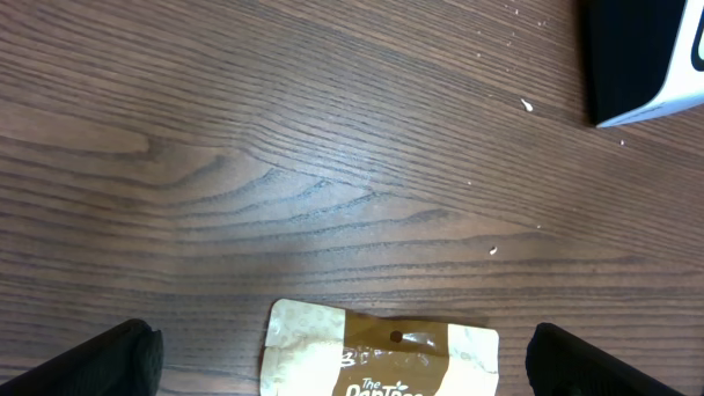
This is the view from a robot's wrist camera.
* **the packet located at (354, 365) offset from gripper (L/R):** Right 12 mm
* **hand-cam up/down offset from the tool axis to the packet located at (354, 365):** Down 104 mm
* **remaining TCP advance to the packet located at (354, 365):** 85 mm
